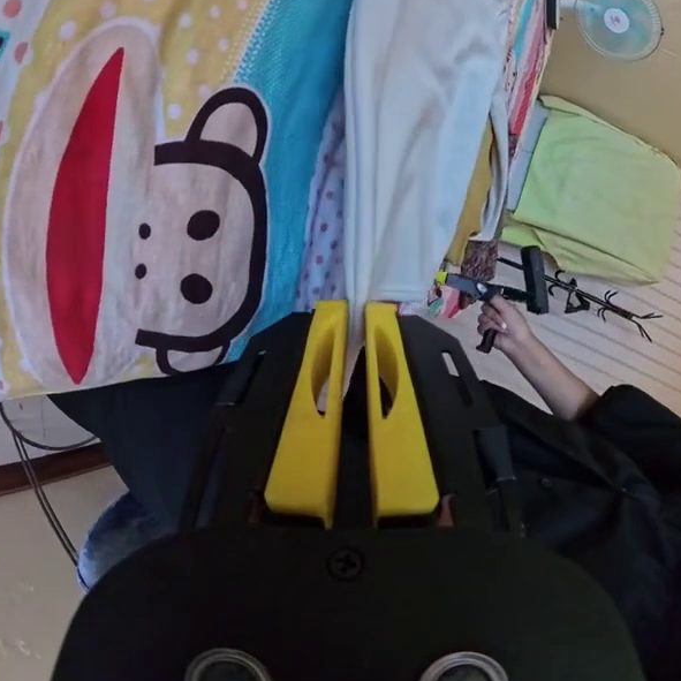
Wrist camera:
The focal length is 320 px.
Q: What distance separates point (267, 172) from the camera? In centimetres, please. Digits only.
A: 22.4
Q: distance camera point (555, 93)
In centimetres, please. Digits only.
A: 144.9
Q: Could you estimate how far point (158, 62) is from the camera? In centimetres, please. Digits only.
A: 11.9
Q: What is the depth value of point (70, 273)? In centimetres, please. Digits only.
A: 14.3
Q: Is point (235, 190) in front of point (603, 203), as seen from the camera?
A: Yes
